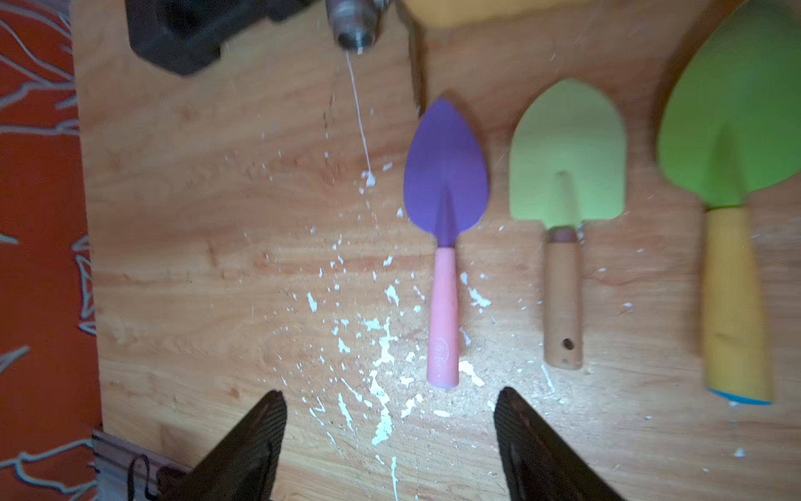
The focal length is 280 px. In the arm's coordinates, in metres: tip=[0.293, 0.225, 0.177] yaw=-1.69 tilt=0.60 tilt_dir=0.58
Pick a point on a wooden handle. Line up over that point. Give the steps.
Wooden handle: pixel (563, 343)
Going straight down, the gripper lands at: (468, 305)
Error right in the picture: about 0.067 m
Error up in the picture: about -0.011 m
Picture right, in the arm's axes = (cos(yaw), sin(yaw)) = (cos(-1.69), sin(-1.69)) = (-0.119, -0.993)
Picture up, in the arm's axes = (-sin(yaw), cos(yaw)) = (0.993, -0.119)
Move = error right * picture right + error up * picture up = 0.067 * (-0.119, -0.993) + (-0.011) * (0.993, -0.119) = (-0.019, -0.065) m
Target = tip + move = (0.293, 0.225) + (-0.019, -0.065) = (0.274, 0.160) m
Length of the move = sqrt((-0.019)^2 + (-0.065)^2) = 0.068 m
Lined up already (within 0.02 m)? 0.068 >= 0.02, so no
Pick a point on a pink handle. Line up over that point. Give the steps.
Pink handle: pixel (443, 335)
Going straight down, the gripper lands at: (468, 305)
Error right in the picture: about -0.015 m
Error up in the picture: about -0.018 m
Picture right, in the arm's axes = (cos(yaw), sin(yaw)) = (cos(-1.69), sin(-1.69)) = (-0.119, -0.993)
Picture up, in the arm's axes = (-sin(yaw), cos(yaw)) = (0.993, -0.119)
Move = error right * picture right + error up * picture up = -0.015 * (-0.119, -0.993) + (-0.018) * (0.993, -0.119) = (-0.016, 0.017) m
Target = tip + move = (0.293, 0.225) + (-0.016, 0.017) = (0.277, 0.242) m
Length of the move = sqrt((-0.016)^2 + 0.017^2) = 0.023 m
Lined up already (within 0.02 m)? 0.023 >= 0.02, so no
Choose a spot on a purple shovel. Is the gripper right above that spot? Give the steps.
Purple shovel: pixel (446, 192)
Going straight down, the gripper lands at: (468, 305)
Error right in the picture: about -0.019 m
Error up in the picture: about 0.091 m
Picture right, in the arm's axes = (cos(yaw), sin(yaw)) = (cos(-1.69), sin(-1.69)) = (-0.119, -0.993)
Picture up, in the arm's axes = (-sin(yaw), cos(yaw)) = (0.993, -0.119)
Move = error right * picture right + error up * picture up = -0.019 * (-0.119, -0.993) + 0.091 * (0.993, -0.119) = (0.093, 0.008) m
Target = tip + move = (0.293, 0.225) + (0.093, 0.008) = (0.386, 0.233) m
Length of the move = sqrt(0.093^2 + 0.008^2) = 0.093 m
Lined up (within 0.02 m)? 0.093 >= 0.02, so no
